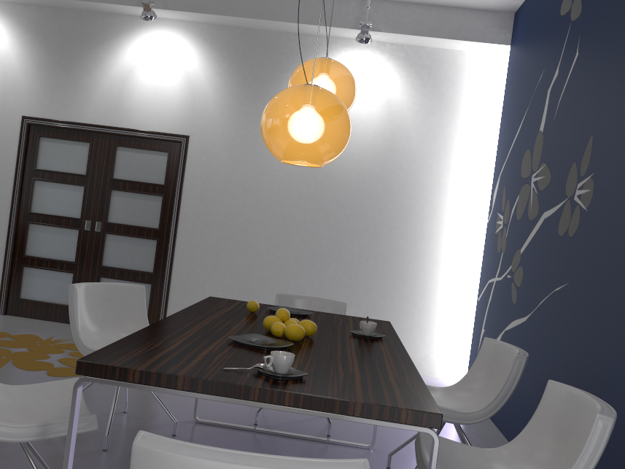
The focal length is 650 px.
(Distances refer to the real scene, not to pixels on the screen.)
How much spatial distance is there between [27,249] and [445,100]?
4.50 meters

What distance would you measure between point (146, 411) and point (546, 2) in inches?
164

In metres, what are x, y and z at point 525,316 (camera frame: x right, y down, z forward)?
(1.46, 0.57, 4.50)

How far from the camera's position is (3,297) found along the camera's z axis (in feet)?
21.5

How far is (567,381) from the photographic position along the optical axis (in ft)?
11.8

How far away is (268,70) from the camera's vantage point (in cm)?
644

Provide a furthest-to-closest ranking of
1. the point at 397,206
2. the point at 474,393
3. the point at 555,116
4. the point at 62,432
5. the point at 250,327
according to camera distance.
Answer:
the point at 397,206, the point at 555,116, the point at 474,393, the point at 250,327, the point at 62,432

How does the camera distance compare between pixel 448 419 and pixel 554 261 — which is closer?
pixel 448 419

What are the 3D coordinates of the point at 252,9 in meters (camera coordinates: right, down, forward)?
(-0.57, -2.14, 6.14)

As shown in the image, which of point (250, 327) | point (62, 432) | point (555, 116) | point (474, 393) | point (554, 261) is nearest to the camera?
point (62, 432)

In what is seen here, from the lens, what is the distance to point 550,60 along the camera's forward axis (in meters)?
4.71

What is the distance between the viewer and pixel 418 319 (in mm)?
6378

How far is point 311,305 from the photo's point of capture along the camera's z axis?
15.0 ft

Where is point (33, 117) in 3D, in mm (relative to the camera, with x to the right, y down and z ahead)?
(-2857, -1197, 6533)

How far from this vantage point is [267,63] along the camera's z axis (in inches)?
253

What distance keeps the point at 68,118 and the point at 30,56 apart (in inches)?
29.8

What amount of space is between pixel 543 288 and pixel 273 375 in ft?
8.76

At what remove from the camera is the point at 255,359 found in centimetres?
233

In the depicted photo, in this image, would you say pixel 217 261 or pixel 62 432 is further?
pixel 217 261

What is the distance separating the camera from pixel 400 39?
625cm

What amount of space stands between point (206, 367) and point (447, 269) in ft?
15.0

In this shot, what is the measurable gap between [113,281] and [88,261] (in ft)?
1.06

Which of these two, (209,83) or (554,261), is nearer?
(554,261)
